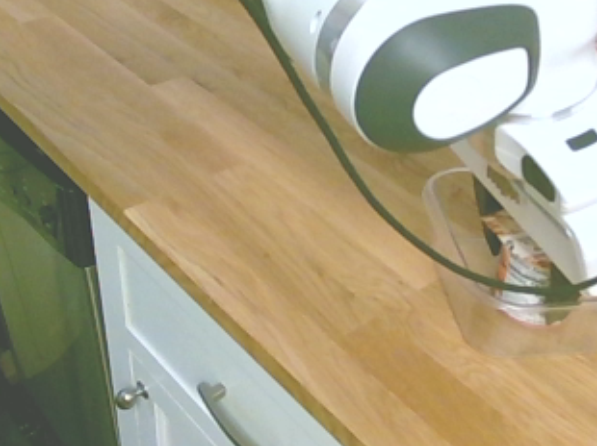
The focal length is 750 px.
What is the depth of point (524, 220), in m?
0.542
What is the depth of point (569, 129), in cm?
45.9
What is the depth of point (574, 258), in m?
0.490
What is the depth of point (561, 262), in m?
0.512
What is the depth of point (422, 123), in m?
0.392
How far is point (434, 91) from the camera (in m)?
0.380
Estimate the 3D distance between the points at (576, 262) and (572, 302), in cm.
10.1
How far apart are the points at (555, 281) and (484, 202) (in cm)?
10.1
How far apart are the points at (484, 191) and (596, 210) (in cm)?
16.3
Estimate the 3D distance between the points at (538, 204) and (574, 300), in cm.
10.9
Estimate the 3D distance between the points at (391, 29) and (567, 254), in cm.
21.3
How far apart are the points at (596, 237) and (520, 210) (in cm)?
8.9
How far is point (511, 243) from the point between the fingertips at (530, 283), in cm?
4.1
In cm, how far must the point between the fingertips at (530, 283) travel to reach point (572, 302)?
6.0
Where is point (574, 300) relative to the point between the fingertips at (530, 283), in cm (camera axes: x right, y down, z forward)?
2.0, 0.8, -5.8
